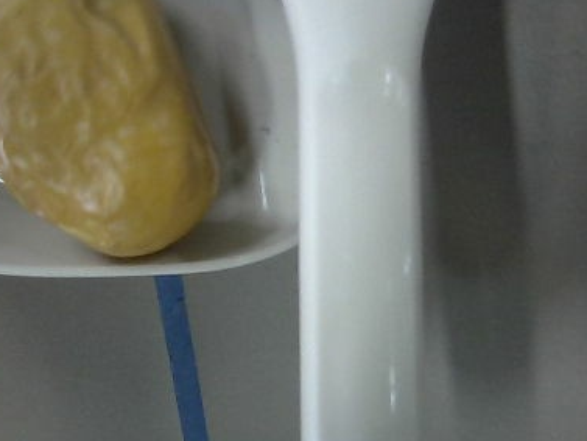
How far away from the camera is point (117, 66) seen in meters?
0.177

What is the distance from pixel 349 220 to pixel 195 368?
13.2 cm

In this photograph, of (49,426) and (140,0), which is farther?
(49,426)

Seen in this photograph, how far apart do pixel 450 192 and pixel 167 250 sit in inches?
3.30

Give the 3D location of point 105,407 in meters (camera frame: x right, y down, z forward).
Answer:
(-0.069, 0.068, 0.263)

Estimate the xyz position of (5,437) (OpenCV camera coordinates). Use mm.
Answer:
(-112, 84, 280)

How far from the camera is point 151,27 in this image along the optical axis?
0.180 m

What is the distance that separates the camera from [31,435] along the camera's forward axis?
0.905 ft

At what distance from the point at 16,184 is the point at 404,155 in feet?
0.352

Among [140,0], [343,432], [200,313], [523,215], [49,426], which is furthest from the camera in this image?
[49,426]

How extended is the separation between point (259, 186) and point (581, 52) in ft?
0.322

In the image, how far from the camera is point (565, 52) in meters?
0.191

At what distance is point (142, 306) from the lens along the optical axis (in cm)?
24.8

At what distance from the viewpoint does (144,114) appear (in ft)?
0.588

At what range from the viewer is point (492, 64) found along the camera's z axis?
197 millimetres

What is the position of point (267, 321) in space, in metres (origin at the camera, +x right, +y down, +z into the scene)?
(-0.009, 0.033, 0.236)

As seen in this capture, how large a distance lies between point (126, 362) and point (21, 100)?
4.34 inches

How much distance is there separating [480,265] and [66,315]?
145 millimetres

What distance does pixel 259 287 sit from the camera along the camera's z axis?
23.3 cm

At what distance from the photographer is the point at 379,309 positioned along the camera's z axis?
0.439ft

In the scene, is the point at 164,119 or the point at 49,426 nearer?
the point at 164,119

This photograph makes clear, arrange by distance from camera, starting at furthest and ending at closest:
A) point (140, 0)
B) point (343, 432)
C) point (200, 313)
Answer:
point (200, 313) → point (140, 0) → point (343, 432)

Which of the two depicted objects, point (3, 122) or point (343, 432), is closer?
point (343, 432)
